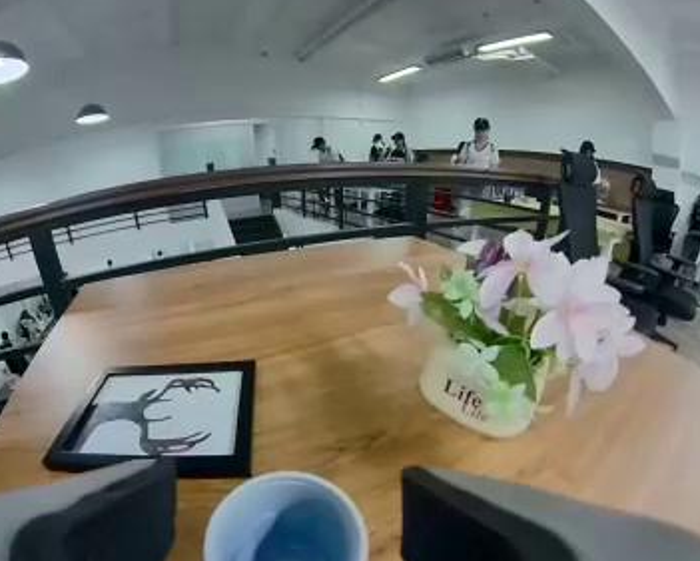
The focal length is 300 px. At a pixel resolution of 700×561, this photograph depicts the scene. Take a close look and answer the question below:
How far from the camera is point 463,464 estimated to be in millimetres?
239

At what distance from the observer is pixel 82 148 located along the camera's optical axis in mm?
3616

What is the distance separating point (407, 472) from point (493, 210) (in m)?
2.61

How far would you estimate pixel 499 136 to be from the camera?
5298mm

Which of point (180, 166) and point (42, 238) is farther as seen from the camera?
point (180, 166)

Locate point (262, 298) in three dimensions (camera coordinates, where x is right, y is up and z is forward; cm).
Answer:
(-16.1, -3.2, 53.9)

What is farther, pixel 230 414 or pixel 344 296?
pixel 344 296

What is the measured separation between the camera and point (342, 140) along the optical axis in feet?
19.73

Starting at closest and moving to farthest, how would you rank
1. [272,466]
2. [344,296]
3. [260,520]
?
[260,520] → [272,466] → [344,296]

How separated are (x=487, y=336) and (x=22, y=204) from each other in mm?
6407

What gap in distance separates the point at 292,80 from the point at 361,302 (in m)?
6.09

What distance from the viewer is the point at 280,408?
28.7 cm

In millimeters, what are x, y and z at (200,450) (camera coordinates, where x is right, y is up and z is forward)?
(-126, -148, 214)

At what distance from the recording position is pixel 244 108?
494.2 cm

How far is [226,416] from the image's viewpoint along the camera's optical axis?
25.6 cm

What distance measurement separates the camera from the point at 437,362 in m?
0.30

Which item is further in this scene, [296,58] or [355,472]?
[296,58]

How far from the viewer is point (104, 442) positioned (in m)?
0.20

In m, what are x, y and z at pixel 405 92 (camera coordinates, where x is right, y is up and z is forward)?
(1.372, 4.202, 6.444)

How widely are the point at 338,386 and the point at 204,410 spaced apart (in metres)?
0.15

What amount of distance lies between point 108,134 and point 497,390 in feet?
19.62

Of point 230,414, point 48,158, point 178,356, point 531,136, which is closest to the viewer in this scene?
point 230,414

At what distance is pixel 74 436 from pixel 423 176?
121.1cm
